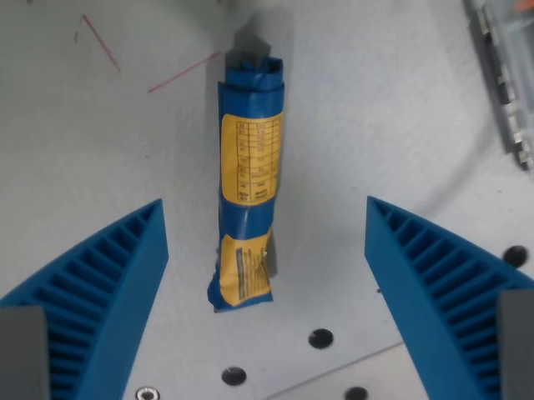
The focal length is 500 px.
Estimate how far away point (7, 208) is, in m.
0.307
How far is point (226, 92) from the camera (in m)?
0.254
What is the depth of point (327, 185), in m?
0.309
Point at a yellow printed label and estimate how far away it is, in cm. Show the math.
Pixel: (251, 142)
Edge pixels: (221, 159), (279, 159)
Span in the image = 279 − 221 = 58 px
Physical span ≈ 3.1 cm
Depth = focal length × physical span ÷ span in the image = 500 × 3.1 ÷ 58 = 26.7 cm
